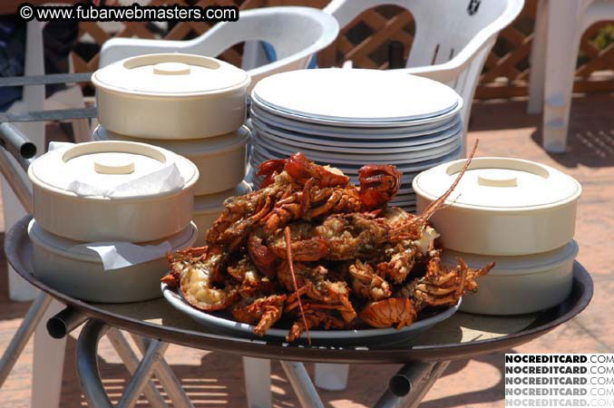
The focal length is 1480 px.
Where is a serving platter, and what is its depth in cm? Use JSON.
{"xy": [422, 347], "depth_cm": 169.0}
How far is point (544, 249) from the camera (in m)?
1.782
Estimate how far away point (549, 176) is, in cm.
186.3
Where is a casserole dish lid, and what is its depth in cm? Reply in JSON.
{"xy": [499, 184], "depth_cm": 182.2}
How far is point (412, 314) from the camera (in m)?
1.684
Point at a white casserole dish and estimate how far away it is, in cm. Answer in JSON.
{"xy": [113, 192], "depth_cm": 178.1}
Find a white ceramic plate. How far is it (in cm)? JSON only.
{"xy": [316, 335], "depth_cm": 167.8}
